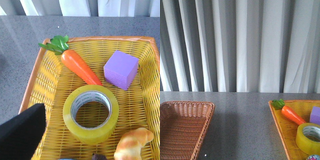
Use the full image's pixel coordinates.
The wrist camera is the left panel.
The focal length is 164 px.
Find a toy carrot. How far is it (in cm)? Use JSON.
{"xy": [80, 68], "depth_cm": 38.9}
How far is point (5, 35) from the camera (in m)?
0.538
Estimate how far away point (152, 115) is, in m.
0.347
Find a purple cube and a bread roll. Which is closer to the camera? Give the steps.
Purple cube: at (120, 69), depth: about 36.2 cm
Bread roll: at (133, 143), depth: about 29.8 cm
Compare the depths: 29.8 < 36.2
Closer to the camera: bread roll
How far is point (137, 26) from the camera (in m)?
0.549
